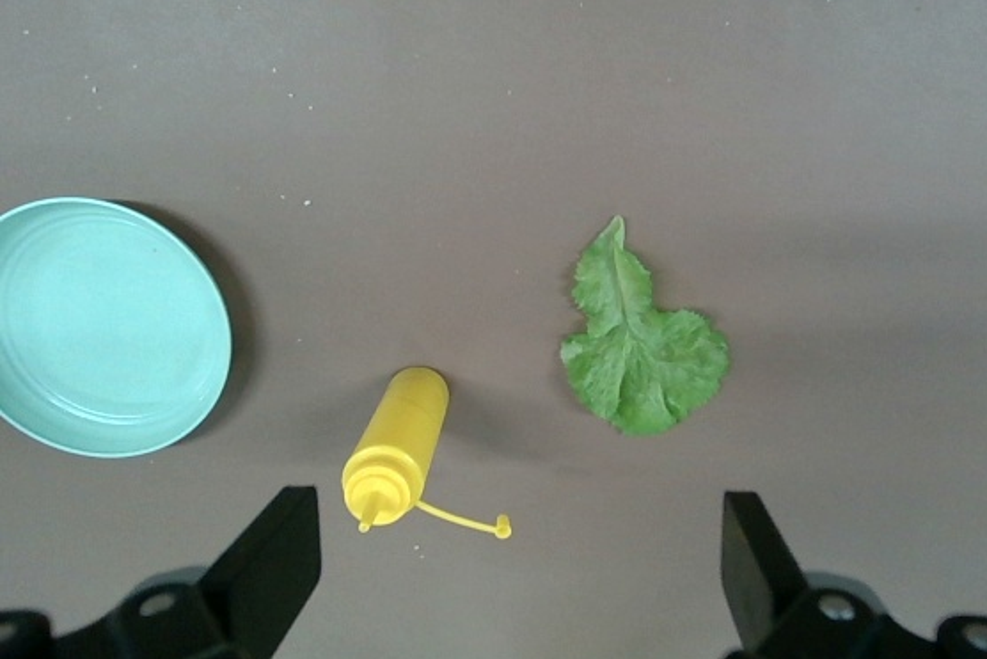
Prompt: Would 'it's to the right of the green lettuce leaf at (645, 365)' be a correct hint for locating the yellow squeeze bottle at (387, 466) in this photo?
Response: No

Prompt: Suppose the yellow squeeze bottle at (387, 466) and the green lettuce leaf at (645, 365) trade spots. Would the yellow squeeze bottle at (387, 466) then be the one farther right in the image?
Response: Yes

